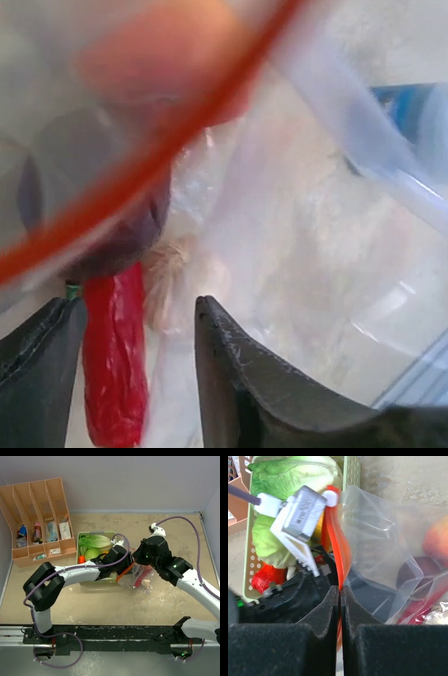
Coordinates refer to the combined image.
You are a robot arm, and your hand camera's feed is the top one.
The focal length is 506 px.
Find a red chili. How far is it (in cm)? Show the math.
Pixel: (115, 359)
Opposite edges: (85, 381), (147, 379)
Size in pixels = sqrt((147 - 85)^2 + (381 - 379)^2) = 62 px
Physical size ≈ 2.4 cm
Distance from the camera = focal length * physical size / size in pixels = 506 * 2.4 / 62 = 19.6 cm
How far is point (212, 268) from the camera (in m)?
0.287
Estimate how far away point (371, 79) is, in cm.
36.0
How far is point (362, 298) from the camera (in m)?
0.402
